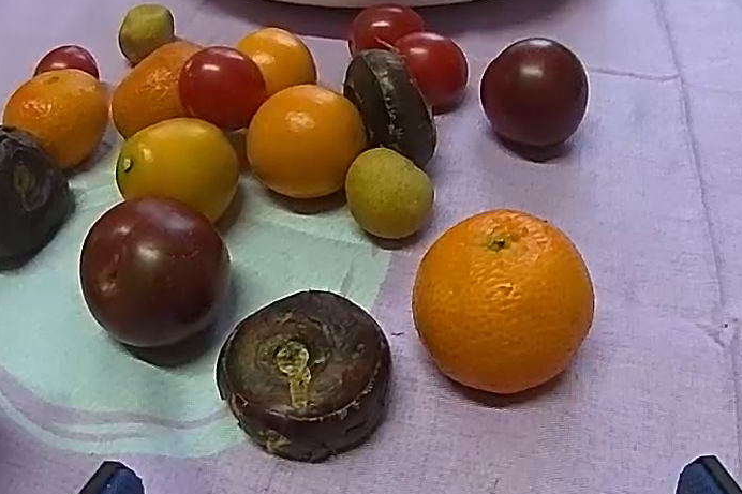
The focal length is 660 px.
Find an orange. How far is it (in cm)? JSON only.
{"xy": [502, 301], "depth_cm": 14.9}
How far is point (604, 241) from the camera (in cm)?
20.7
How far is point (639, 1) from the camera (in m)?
0.320
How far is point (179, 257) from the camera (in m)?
0.159
